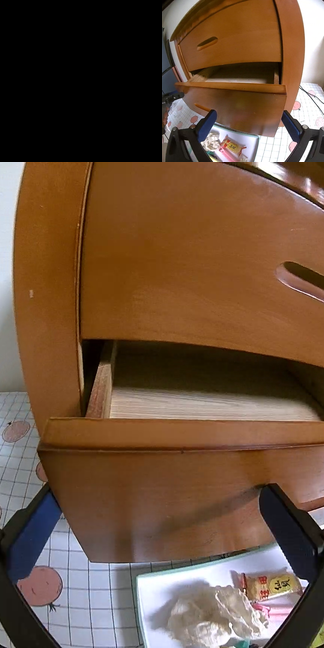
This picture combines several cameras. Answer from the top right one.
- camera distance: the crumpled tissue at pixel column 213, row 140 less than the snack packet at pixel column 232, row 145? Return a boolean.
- False
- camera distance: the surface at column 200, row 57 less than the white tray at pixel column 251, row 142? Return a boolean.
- True
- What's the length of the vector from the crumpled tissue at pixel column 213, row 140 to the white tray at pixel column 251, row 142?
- About 18.1 centimeters
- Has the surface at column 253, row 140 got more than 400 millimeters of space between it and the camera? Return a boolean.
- False
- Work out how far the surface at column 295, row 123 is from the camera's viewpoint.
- About 6.6 centimeters
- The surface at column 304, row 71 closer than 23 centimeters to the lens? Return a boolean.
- False
